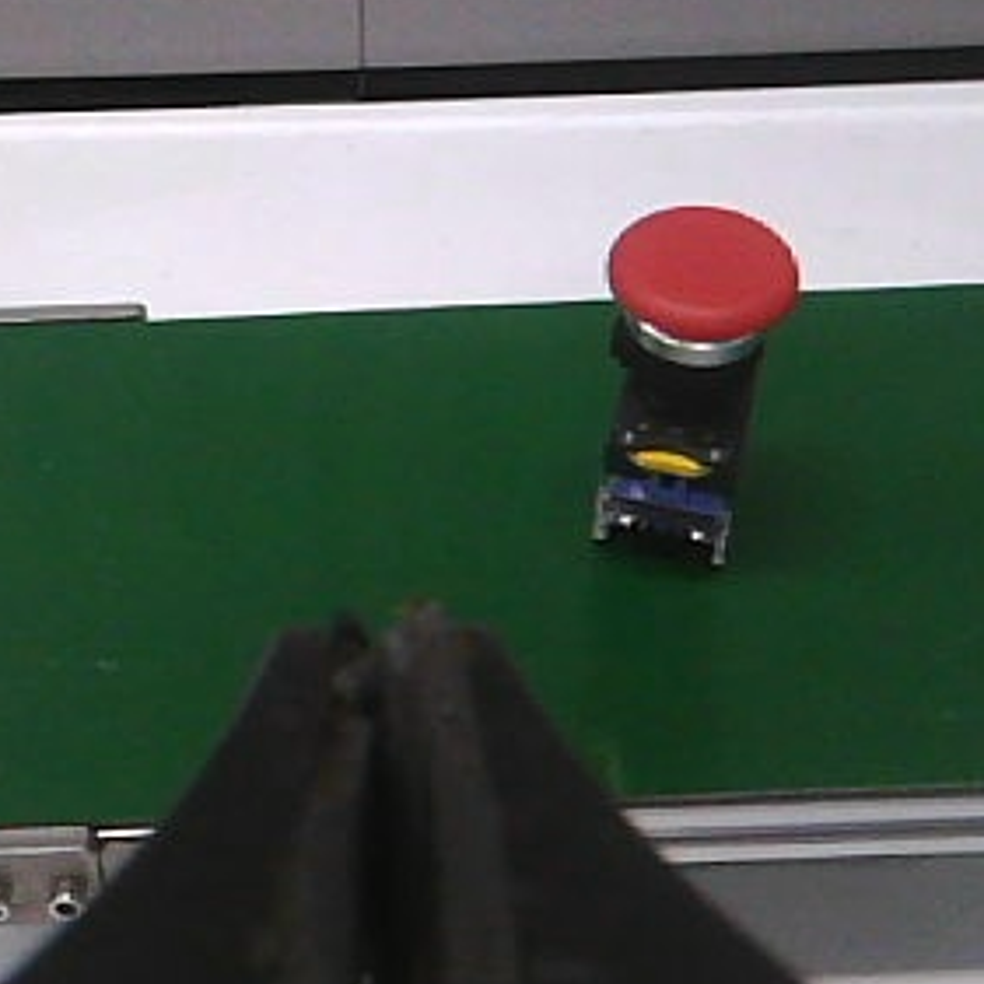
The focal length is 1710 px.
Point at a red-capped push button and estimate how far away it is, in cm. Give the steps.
Position in the image: (705, 274)
Edge pixels: (611, 276), (796, 276)
Size in the image = 796 − 611 = 185 px
True size ≈ 3.7 cm
Distance = focal length × true size / size in the image = 1710 × 3.7 / 185 = 34.2 cm
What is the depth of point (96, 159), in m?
0.61
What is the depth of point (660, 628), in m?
0.37
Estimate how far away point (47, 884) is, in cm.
33.7
